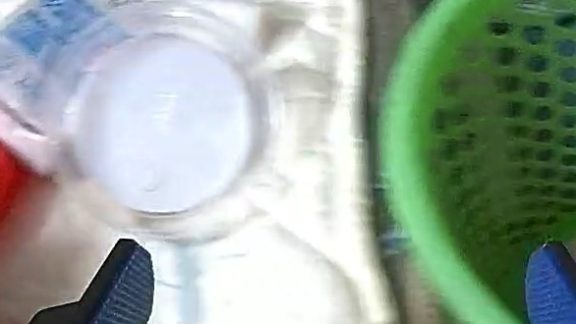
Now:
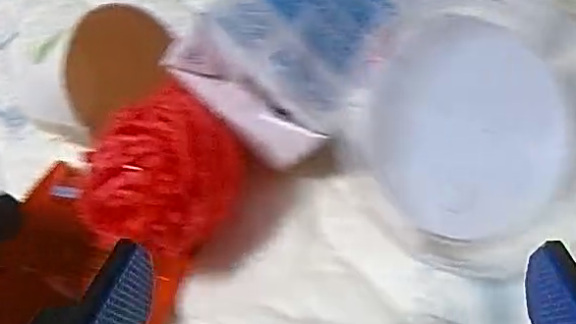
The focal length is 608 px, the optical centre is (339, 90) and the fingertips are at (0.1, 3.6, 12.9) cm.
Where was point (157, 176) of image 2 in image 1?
out of view
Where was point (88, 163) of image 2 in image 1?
out of view
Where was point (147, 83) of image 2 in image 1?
out of view
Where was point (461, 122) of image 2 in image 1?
[152, 118]
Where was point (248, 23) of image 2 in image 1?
out of view
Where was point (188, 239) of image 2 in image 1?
out of view
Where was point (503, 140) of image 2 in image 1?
[188, 130]
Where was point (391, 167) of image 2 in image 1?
[99, 160]
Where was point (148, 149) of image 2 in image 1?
out of view
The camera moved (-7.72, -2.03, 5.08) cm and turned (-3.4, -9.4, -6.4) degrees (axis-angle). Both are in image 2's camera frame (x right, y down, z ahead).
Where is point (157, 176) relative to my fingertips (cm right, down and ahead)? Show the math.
Same point in image 1: out of view, so can't triangulate
Estimated depth ≈ 19.8 cm
Right of the camera ≈ -6.2 cm
Down from the camera ≈ 2.9 cm
Offset = (right, down, depth) - fingertips = (-6.2, 2.9, 19.8) - (0.1, 3.6, 12.9) = (-6.3, -0.7, 6.9) cm
Between the fingers? no
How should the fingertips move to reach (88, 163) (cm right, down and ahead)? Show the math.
Same point in image 1: out of view, so can't triangulate
Estimated depth ≈ 20.8 cm
Right of the camera ≈ -9.2 cm
Down from the camera ≈ 2.7 cm
Offset = (right, down, depth) - fingertips = (-9.2, 2.7, 20.8) - (0.1, 3.6, 12.9) = (-9.3, -0.9, 7.9) cm
Between the fingers? no
